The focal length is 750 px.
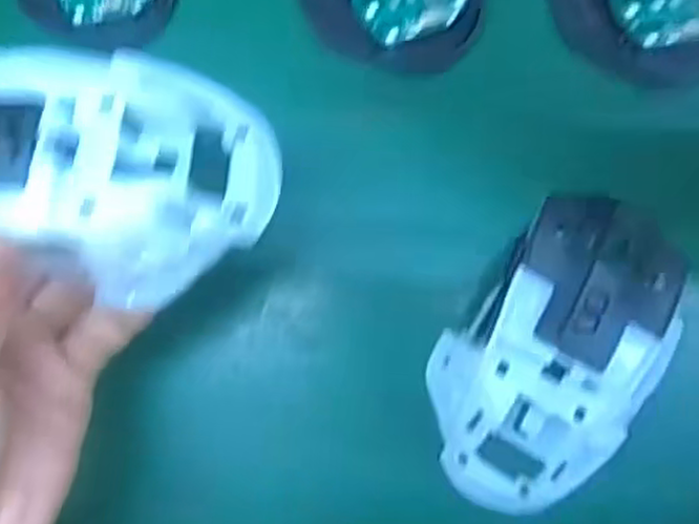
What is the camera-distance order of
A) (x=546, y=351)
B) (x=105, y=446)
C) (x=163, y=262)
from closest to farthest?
1. (x=163, y=262)
2. (x=546, y=351)
3. (x=105, y=446)

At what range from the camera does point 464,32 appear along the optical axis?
1.012ft

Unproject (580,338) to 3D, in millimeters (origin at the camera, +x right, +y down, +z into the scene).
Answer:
(76, 24, 263)

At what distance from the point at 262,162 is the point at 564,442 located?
14.5cm

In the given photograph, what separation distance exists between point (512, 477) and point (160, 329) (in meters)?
0.152

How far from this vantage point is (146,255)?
19.0 centimetres

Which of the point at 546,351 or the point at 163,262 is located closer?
the point at 163,262

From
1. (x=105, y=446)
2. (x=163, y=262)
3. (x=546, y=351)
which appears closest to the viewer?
(x=163, y=262)

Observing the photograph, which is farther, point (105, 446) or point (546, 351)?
point (105, 446)

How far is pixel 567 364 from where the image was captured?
0.263m

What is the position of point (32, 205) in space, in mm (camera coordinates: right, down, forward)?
(-78, -14, 176)

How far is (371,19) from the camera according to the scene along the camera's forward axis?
0.989 feet

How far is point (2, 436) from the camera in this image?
0.201m

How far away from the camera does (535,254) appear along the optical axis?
0.272 metres

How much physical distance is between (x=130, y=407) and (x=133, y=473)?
2.7 centimetres

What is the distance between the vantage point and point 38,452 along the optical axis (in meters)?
0.215

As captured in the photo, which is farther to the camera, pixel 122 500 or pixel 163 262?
pixel 122 500

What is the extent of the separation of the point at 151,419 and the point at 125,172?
16.4cm

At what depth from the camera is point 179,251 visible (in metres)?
0.193

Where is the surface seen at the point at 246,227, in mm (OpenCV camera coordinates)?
(-29, -10, 203)

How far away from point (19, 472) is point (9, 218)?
0.077 metres

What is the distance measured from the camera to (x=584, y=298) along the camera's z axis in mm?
266

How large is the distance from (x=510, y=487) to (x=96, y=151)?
0.191 metres
